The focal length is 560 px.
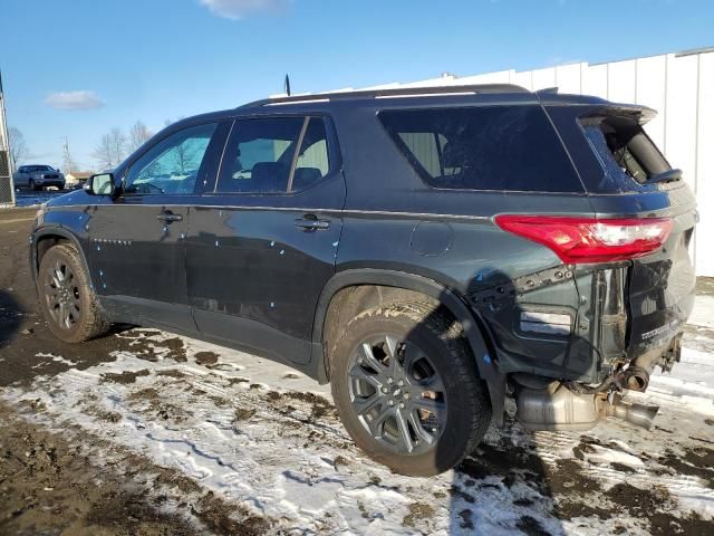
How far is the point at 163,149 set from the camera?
415cm

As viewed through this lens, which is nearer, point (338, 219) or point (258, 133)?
point (338, 219)

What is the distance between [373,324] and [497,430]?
116 cm

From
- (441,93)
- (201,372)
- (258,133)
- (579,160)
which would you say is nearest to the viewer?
(579,160)

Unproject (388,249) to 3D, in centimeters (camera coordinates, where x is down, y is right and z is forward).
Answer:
(-9, 16, 273)

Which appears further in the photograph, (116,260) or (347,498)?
(116,260)

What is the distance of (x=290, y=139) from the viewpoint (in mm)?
3408

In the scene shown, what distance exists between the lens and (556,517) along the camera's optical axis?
8.23 ft

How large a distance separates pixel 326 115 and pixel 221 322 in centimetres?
147

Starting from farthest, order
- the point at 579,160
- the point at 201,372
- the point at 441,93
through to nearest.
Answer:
the point at 201,372 → the point at 441,93 → the point at 579,160

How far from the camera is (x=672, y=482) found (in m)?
2.79

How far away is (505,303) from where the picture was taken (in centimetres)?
243

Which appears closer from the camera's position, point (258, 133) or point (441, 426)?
point (441, 426)

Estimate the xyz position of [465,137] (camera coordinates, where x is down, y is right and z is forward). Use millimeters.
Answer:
(-632, 529, 2699)

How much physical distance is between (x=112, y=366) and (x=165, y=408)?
101 centimetres

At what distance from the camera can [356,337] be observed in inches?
114

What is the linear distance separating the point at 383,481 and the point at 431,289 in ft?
3.35

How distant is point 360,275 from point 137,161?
7.84 feet

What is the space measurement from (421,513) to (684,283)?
68.7 inches

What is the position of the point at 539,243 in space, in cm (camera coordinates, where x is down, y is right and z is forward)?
(-10, 77, 234)

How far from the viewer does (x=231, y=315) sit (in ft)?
11.6

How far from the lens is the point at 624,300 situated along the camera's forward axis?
2.31 metres

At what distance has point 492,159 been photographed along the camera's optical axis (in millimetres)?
2582
